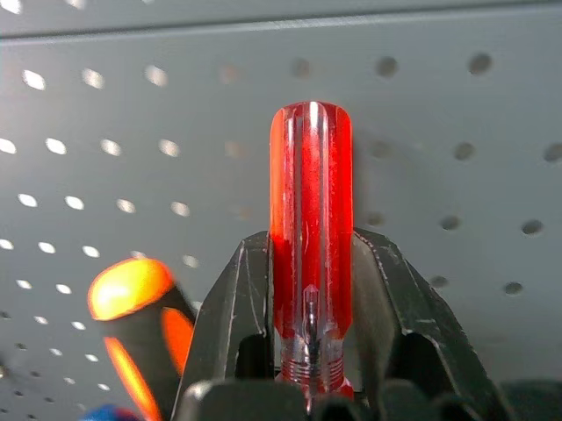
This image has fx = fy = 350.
Question: Tell me which of the orange-handled screwdriver at pixel (133,316) and point (62,137) sits nearer to the lens.
Answer: the orange-handled screwdriver at pixel (133,316)

Question: Can you tell how far point (443,124) is from the camera?
Answer: 11.8 cm

Question: Verify: point (355,248) has smaller depth from the camera than point (289,84). Write 1 for yes and 0 for no.
Answer: 1

